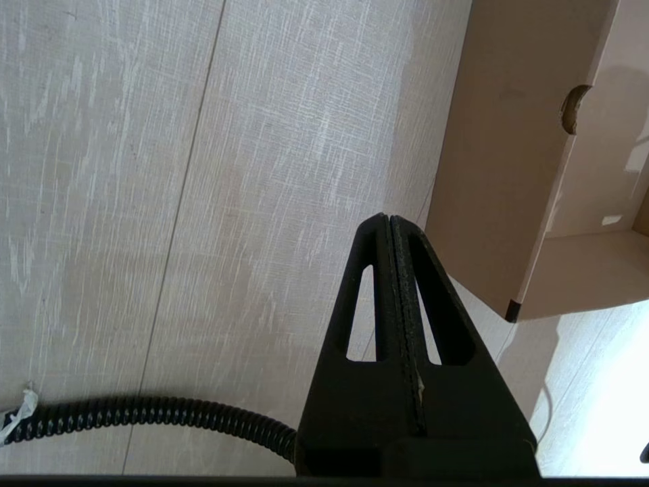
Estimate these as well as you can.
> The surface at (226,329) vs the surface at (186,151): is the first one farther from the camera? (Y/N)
Y.
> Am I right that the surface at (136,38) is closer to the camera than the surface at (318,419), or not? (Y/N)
N.
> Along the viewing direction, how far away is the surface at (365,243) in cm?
11.4 centimetres.
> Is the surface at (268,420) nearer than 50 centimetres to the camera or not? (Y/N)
Y.
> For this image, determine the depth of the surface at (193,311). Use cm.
32.4 centimetres.
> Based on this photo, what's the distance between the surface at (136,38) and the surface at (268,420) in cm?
25.8 centimetres.
